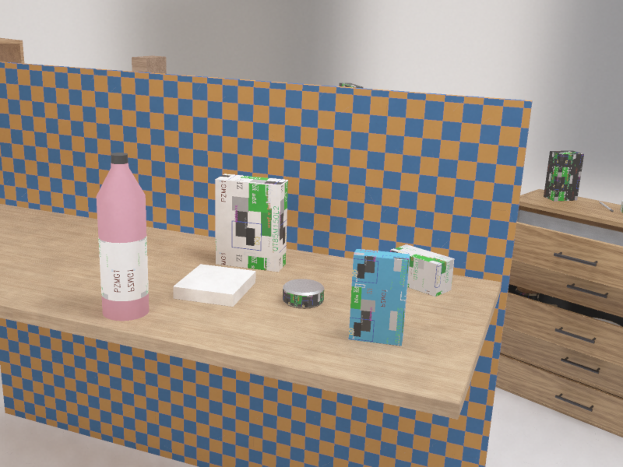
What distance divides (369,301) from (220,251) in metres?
0.50

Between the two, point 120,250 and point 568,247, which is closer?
point 120,250

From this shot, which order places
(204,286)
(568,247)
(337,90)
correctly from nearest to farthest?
(204,286) < (337,90) < (568,247)

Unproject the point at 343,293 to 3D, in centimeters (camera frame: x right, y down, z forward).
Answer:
(6.7, 12.9, 150.8)

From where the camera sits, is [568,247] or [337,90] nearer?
[337,90]

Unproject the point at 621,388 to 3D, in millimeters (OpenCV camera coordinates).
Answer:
(1066, 535, 2433)

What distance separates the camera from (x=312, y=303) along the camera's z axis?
1421 millimetres

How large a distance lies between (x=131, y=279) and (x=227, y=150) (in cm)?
66.3

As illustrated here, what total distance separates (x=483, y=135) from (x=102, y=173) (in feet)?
3.58

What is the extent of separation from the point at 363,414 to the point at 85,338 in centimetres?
92.8

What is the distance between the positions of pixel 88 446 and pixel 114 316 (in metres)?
1.17

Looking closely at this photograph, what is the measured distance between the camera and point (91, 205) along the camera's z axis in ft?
6.91

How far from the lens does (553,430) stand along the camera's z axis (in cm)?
250.1

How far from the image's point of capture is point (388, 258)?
4.050 feet

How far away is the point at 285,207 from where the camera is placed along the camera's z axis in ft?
5.30

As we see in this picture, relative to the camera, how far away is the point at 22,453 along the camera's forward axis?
2259 millimetres

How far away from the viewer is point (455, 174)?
66.73 inches

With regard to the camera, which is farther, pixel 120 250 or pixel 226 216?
pixel 226 216

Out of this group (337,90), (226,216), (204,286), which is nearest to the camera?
(204,286)

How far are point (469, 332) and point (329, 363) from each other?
30.6 centimetres

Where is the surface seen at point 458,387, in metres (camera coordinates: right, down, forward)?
(0.237, 0.249, 1.142)

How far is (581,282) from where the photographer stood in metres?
2.40

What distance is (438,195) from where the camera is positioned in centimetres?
172.3
